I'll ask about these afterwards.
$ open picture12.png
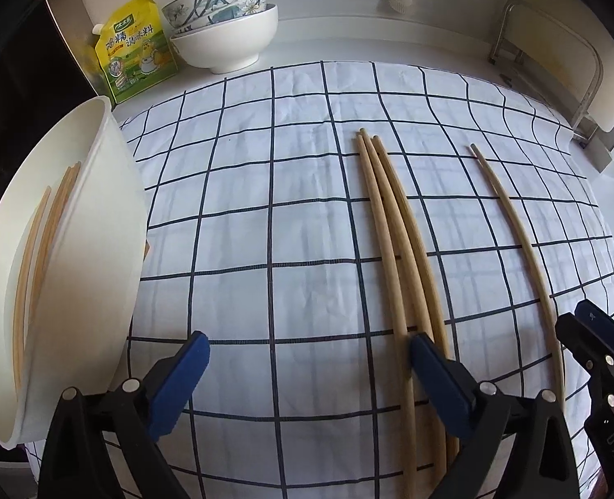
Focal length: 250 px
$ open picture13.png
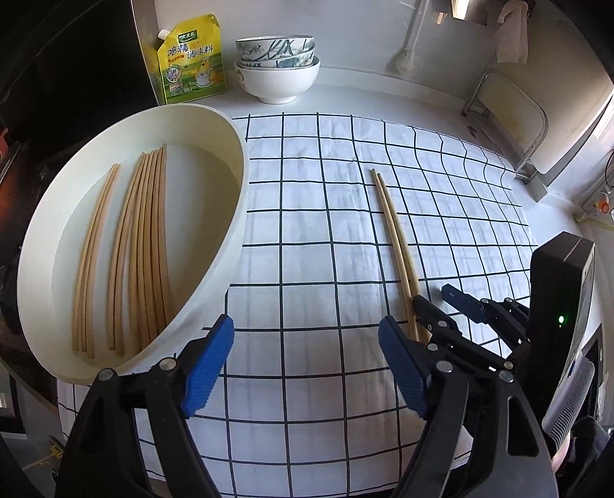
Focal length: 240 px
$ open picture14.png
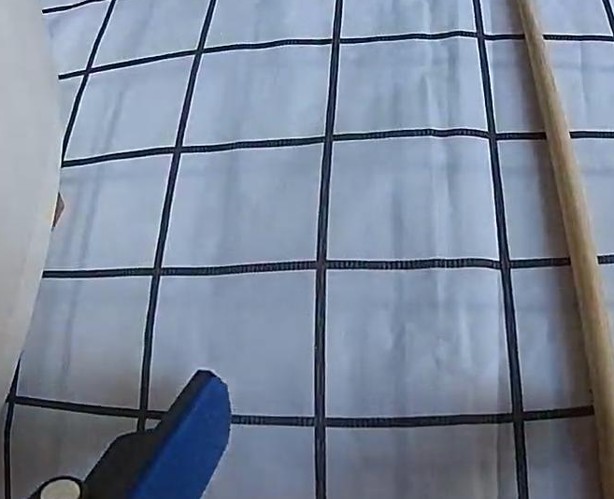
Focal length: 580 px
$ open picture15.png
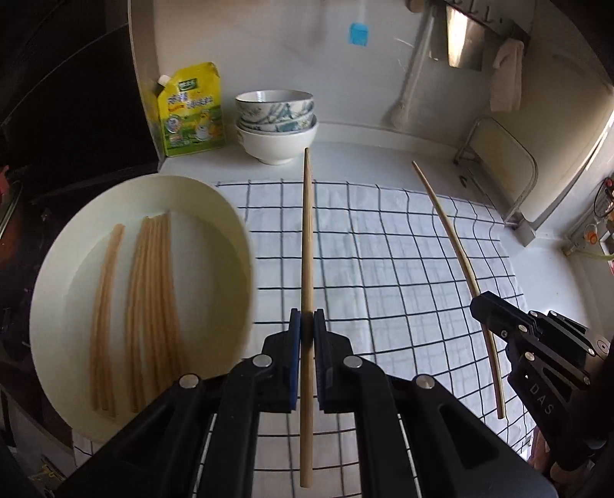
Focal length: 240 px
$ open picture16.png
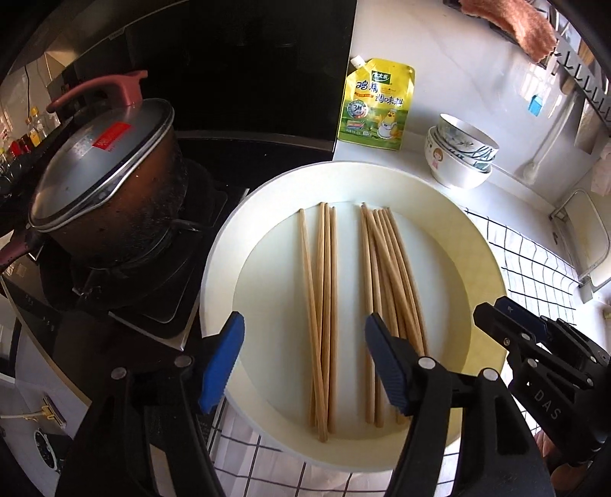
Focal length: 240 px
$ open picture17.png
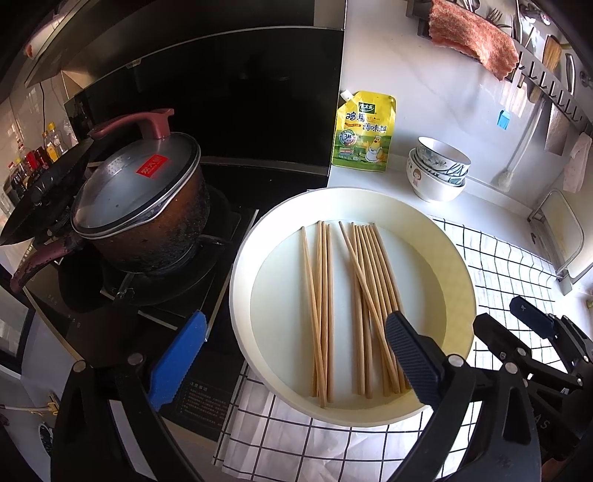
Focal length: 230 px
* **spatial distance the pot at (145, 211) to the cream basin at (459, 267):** 0.366 m
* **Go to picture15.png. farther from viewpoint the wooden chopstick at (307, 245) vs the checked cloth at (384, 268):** the checked cloth
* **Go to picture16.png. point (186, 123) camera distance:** 0.374 m
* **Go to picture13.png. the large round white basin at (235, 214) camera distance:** 0.132 m
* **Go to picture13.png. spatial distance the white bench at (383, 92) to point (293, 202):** 0.370 m
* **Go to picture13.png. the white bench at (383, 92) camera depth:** 0.386 m
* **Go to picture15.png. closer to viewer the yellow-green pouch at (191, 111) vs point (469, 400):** point (469, 400)
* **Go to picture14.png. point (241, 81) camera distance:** 0.177 m
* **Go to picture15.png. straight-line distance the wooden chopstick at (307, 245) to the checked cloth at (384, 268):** 0.170 m
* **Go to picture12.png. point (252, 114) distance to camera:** 0.188 m
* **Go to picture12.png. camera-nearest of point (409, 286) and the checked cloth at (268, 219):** point (409, 286)
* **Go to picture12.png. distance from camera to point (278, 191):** 0.153 m
